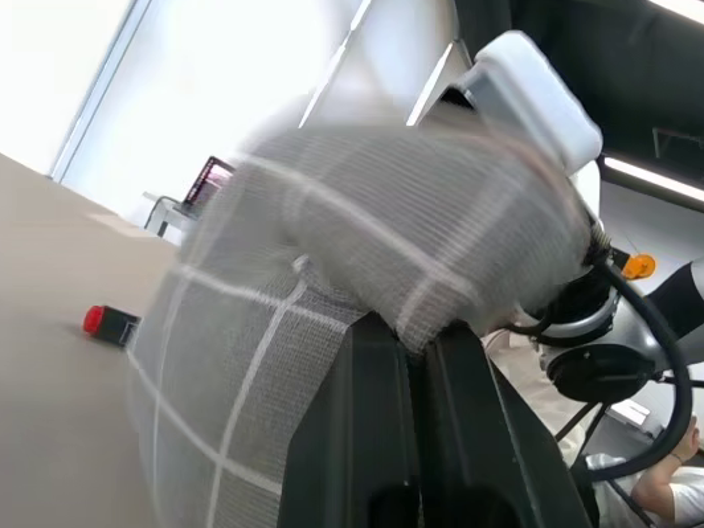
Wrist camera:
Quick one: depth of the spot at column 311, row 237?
About 4.1in
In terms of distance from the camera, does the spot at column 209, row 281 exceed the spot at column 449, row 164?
Yes
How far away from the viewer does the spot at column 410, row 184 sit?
About 3.5in
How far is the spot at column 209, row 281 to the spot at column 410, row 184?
About 2.3in
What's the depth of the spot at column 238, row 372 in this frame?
About 4.2in
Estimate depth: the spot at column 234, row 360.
About 4.3in
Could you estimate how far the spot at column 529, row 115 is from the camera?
About 6.0in
